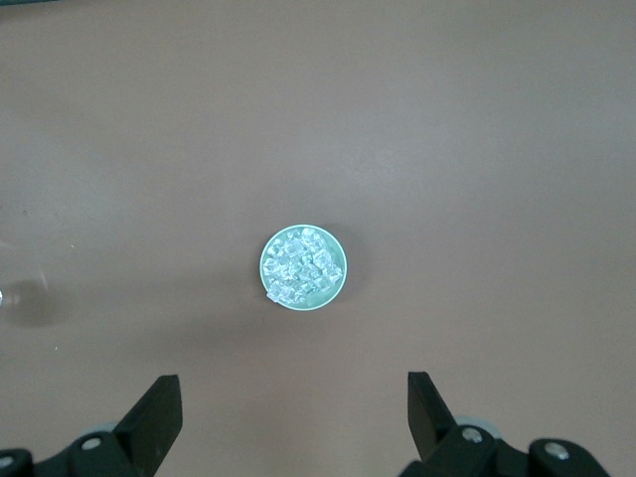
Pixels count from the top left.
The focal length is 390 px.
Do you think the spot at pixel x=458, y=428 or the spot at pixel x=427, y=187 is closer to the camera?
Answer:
spot at pixel x=458, y=428
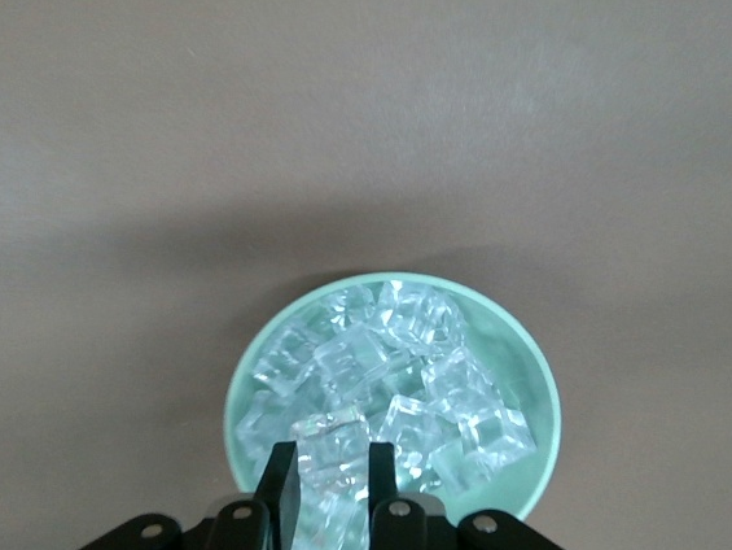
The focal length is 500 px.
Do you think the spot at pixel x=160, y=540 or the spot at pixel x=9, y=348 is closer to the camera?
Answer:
spot at pixel x=160, y=540
